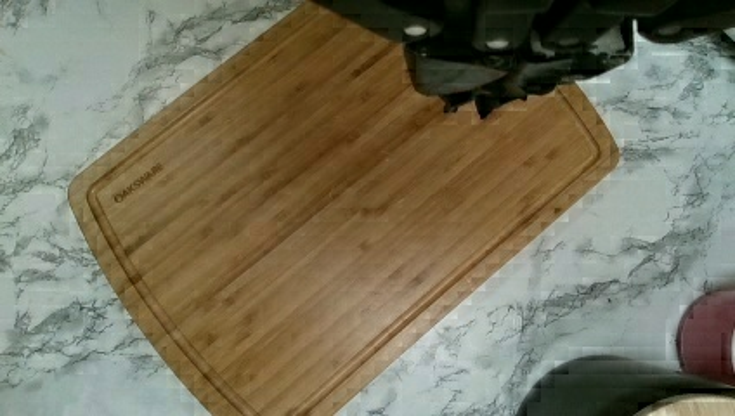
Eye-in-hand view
Could you estimate how far the bamboo cutting board at (338, 215) is from the camera? Use m.
=> Roughly 0.459m from the viewpoint.
Next, the distance between the spot at pixel (548, 231) and the spot at pixel (612, 319). Use m.
=> It comes to 0.093m.
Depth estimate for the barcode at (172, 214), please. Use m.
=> I don't see a barcode.
